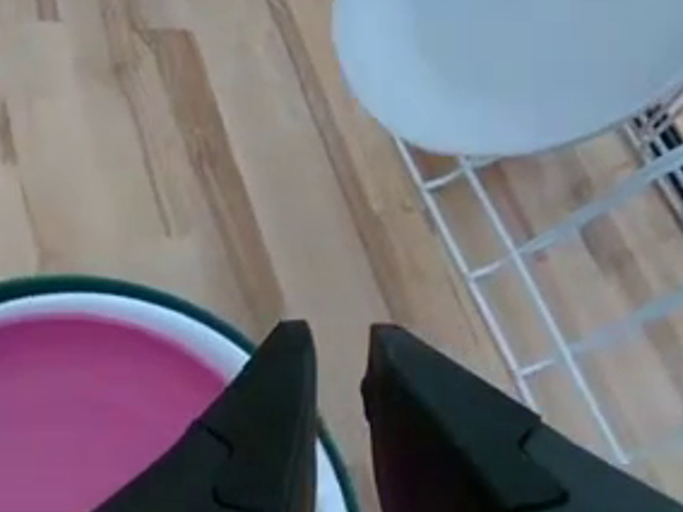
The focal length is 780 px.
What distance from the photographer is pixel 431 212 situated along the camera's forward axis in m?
0.543

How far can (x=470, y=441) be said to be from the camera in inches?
2.88

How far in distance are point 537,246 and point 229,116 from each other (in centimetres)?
22.2

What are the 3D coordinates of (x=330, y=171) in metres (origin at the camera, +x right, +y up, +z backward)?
(-0.009, 0.056, -0.519)

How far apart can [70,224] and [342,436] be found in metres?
0.188

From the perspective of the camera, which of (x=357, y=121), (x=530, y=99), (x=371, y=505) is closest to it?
(x=530, y=99)

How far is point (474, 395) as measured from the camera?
8.4cm

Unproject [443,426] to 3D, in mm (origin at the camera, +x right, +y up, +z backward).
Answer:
(9, -16, -76)

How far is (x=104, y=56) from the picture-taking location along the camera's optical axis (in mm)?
479

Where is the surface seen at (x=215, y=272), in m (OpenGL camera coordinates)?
(-0.073, -0.009, -0.441)

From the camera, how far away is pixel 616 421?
1.733 feet

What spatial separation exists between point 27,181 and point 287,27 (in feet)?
0.793

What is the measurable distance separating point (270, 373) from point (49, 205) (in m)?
0.361

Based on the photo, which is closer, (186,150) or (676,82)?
(676,82)

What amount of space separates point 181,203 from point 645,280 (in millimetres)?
364

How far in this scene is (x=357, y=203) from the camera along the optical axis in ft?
1.697

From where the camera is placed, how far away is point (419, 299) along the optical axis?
50.1 centimetres

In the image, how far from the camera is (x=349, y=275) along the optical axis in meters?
0.485

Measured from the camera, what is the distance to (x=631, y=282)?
1.973ft

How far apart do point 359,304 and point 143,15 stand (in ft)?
0.795

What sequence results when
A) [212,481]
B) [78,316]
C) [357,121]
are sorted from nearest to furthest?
1. [212,481]
2. [78,316]
3. [357,121]

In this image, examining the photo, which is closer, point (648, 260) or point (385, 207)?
point (385, 207)
